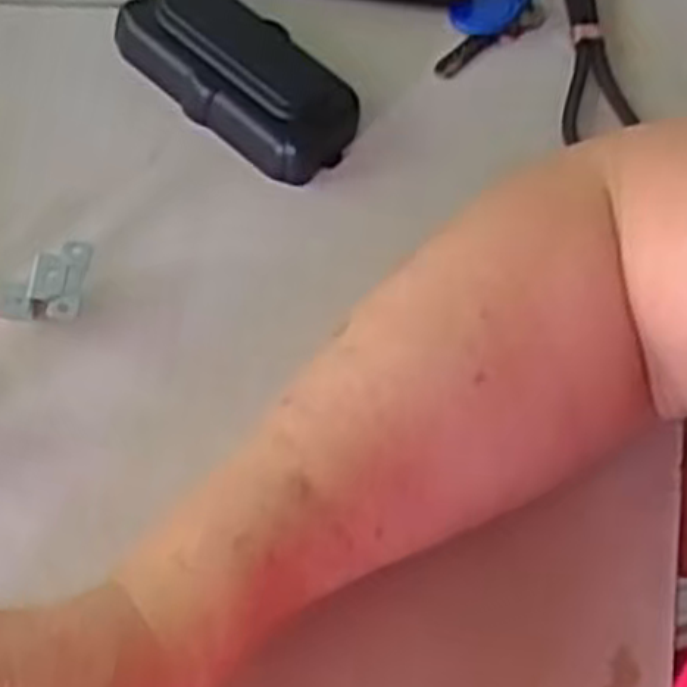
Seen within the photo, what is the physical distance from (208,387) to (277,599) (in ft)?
0.377

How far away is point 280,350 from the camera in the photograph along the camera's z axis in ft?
1.389

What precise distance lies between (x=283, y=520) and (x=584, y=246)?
0.136 m

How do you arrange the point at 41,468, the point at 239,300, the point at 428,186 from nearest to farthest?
the point at 41,468 < the point at 239,300 < the point at 428,186

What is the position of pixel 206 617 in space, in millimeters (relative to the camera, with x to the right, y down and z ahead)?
(-36, 72, 295)

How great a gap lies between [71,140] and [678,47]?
0.296 metres

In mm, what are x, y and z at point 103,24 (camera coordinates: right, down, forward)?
(-103, -137, 483)

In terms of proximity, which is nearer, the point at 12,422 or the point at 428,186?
the point at 12,422

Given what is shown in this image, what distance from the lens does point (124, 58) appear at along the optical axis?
478mm

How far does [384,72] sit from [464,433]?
209 millimetres

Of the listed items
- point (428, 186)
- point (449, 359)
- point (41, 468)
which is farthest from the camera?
point (428, 186)

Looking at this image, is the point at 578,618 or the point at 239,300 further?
the point at 239,300

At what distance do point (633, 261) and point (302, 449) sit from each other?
0.412ft

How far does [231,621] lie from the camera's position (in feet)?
0.989

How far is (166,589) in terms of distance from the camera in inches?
11.74

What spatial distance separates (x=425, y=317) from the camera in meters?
0.360

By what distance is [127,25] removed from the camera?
1.564 feet

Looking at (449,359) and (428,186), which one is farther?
(428,186)

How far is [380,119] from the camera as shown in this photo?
49.1cm

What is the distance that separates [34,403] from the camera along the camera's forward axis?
0.396m

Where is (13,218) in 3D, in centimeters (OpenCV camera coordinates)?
(-13.3, -5.1, 44.7)

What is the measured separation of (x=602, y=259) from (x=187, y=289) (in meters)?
0.154

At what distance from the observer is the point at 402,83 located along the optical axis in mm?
503
